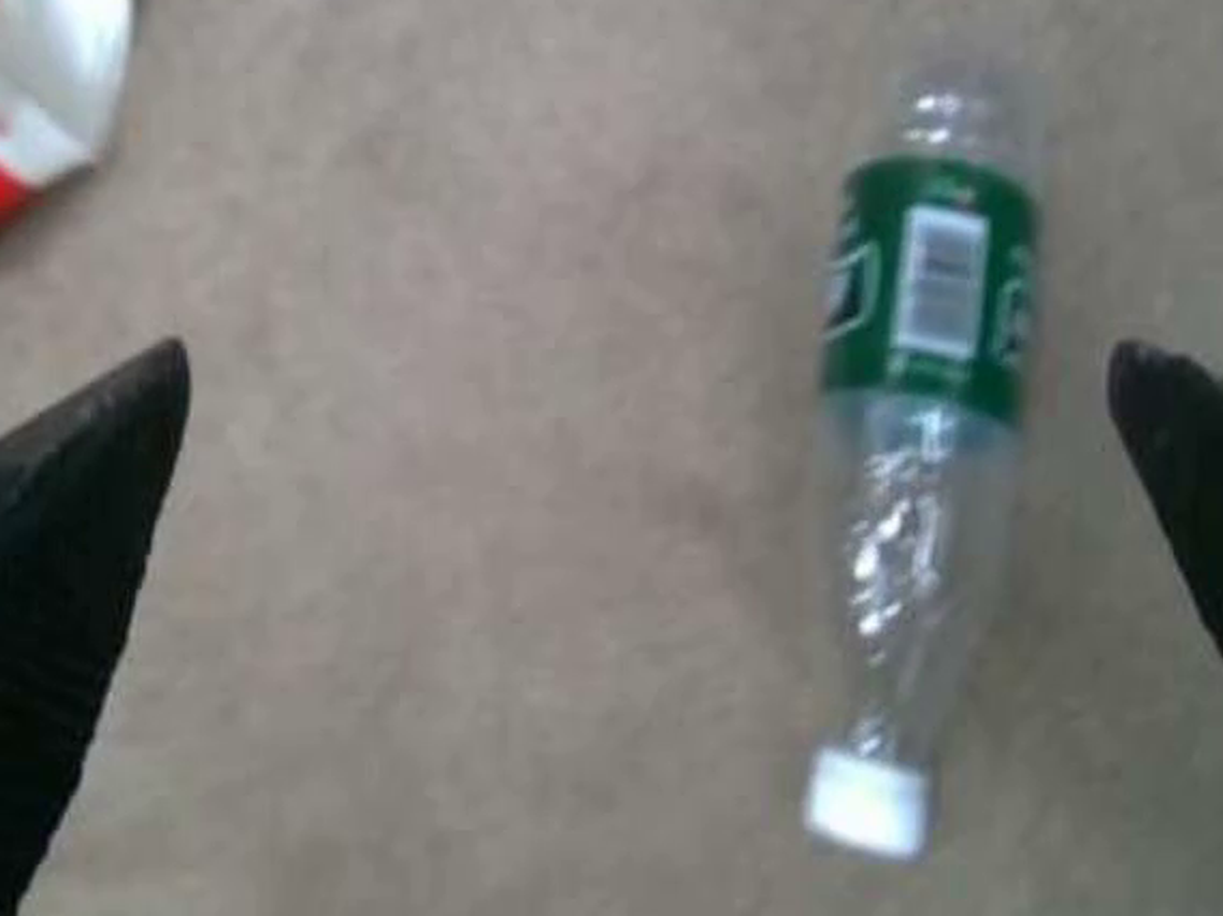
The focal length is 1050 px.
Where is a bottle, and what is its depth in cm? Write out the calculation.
Location: (914, 452)
Edge pixels: (832, 459), (1016, 478)
Apparent size = sqrt((1016 - 832)**2 + (478 - 459)**2) = 185 px
Physical size ~ 5.1 cm
Distance = focal length * physical size / apparent size = 1050 * 5.1 / 185 = 28.9 cm
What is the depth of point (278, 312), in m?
0.423
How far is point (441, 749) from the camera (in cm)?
35.8
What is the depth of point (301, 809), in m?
0.361
